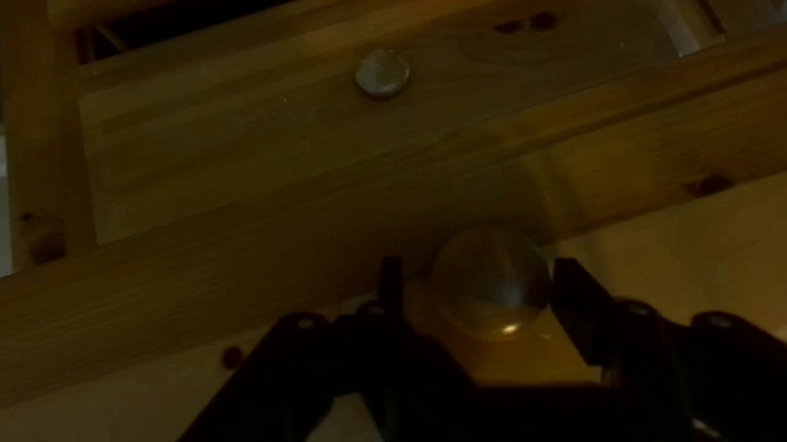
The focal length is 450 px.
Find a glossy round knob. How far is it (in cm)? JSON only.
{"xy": [491, 286], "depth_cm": 17.7}
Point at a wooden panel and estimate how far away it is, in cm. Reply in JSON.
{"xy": [246, 141], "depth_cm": 37.7}
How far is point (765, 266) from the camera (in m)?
0.185
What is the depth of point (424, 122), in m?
0.375
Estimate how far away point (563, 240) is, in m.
0.197
